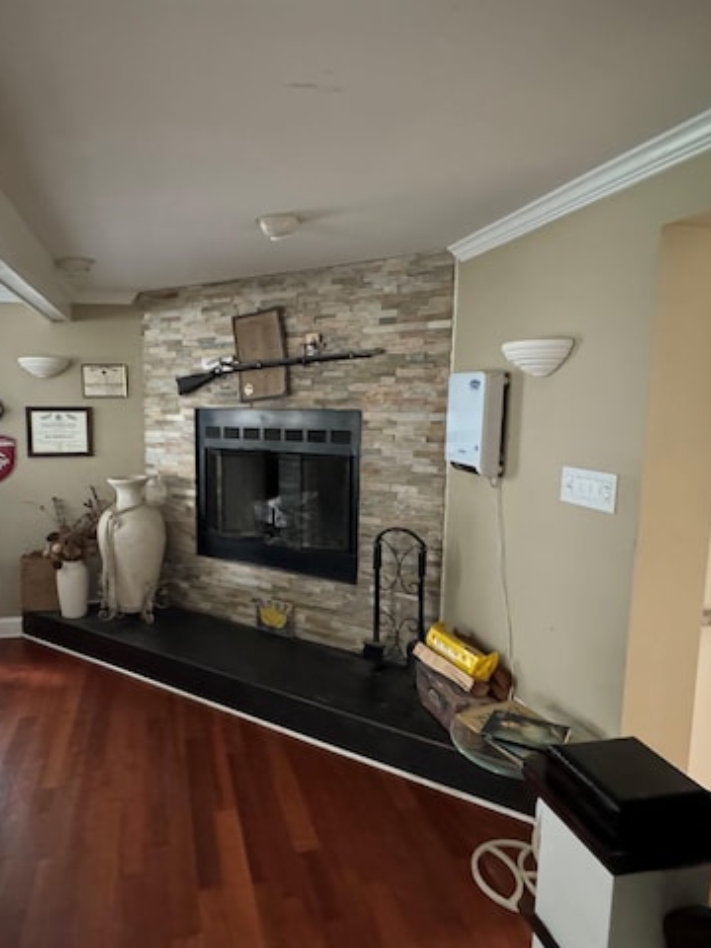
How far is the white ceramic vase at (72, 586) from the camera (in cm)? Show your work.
Edges: (72, 560), (72, 619)
Actual size ≈ 37.0 cm
Apparent size = 619 − 560 = 59 px
Focal length ≈ 610 px
Distance from the camera = focal length × actual size / apparent size = 610 × 37.0 / 59 = 382.5 cm
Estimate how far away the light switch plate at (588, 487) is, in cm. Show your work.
Edges: (559, 485), (617, 494)
Actual size ≈ 19.6 cm
Apparent size = √((617 − 559)² + (494 − 485)²) = 59 px
Distance from the camera = focal length × actual size / apparent size = 610 × 19.6 / 59 = 202.6 cm
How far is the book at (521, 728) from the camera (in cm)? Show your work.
Edges: (484, 721), (566, 742)
Actual size ≈ 30.0 cm
Apparent size = √((566 − 484)² + (742 − 721)²) = 85 px
Distance from the camera = focal length × actual size / apparent size = 610 × 30.0 / 85 = 215.3 cm
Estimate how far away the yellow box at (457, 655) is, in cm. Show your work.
Edges: (426, 634), (495, 670)
Actual size ≈ 32.9 cm
Apparent size = √((495 − 426)² + (670 − 634)²) = 78 px
Distance from the camera = focal length × actual size / apparent size = 610 × 32.9 / 78 = 257.3 cm
